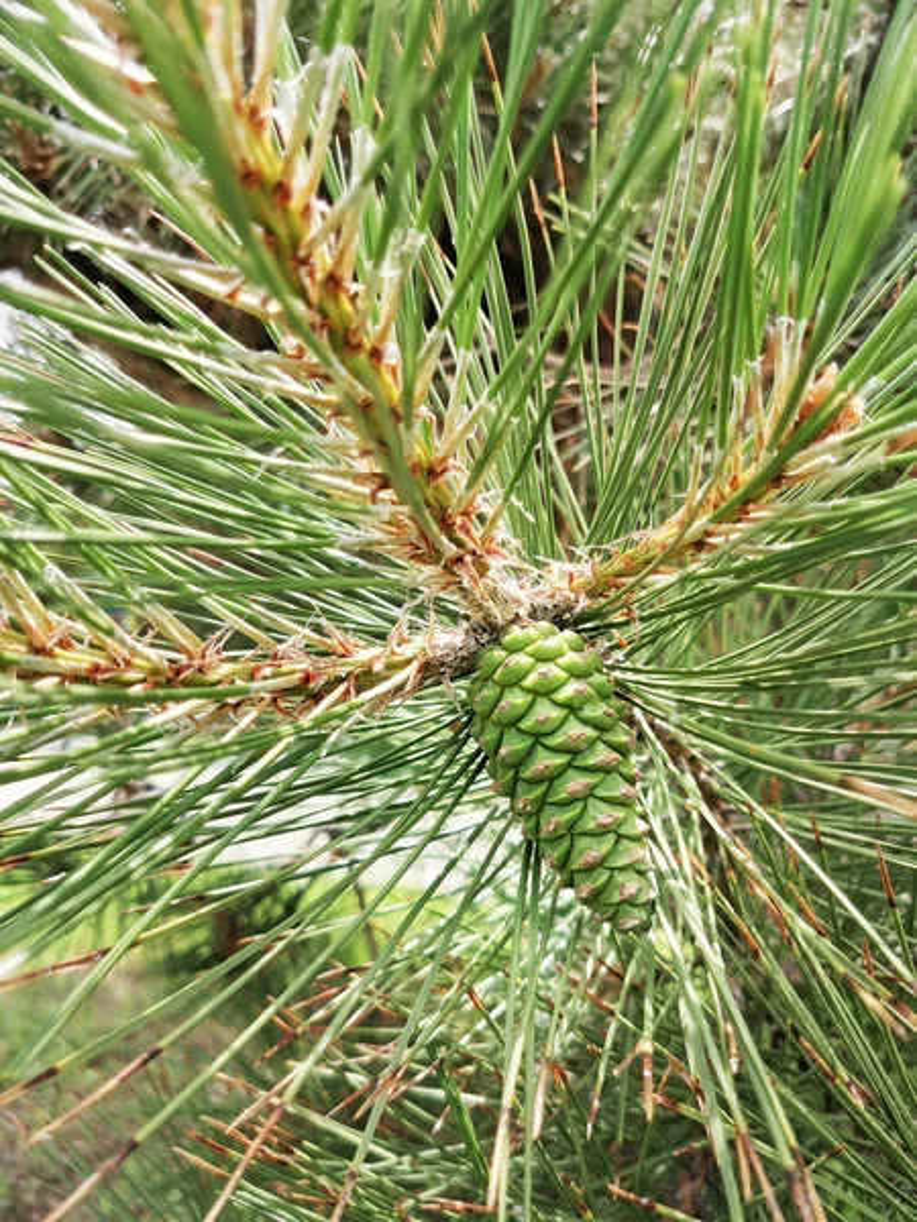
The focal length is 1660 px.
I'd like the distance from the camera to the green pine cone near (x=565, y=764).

30.9 cm

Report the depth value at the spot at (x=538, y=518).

36.5 cm

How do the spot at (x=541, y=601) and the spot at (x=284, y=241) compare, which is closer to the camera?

the spot at (x=284, y=241)

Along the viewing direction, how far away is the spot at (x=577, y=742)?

30.7 cm

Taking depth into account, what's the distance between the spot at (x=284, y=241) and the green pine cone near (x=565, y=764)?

11.6 cm

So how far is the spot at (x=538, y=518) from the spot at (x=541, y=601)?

3.7 cm

